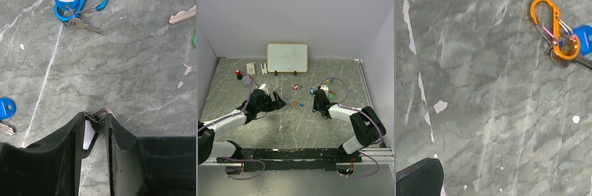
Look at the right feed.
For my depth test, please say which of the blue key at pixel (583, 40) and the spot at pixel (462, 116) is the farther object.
blue key at pixel (583, 40)
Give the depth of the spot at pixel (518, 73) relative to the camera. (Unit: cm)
26.0
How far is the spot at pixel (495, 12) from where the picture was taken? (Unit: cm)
25.1
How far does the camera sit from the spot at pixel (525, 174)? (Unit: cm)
26.2
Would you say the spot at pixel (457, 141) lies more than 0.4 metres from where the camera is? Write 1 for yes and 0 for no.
0
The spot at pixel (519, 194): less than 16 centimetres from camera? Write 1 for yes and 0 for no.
0
